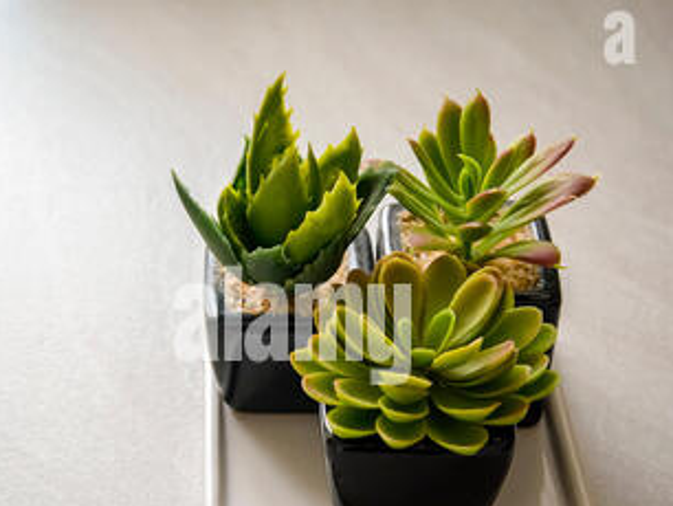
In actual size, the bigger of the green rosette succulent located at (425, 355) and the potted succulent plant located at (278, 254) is the potted succulent plant.
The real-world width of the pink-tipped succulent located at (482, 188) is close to 70mm.
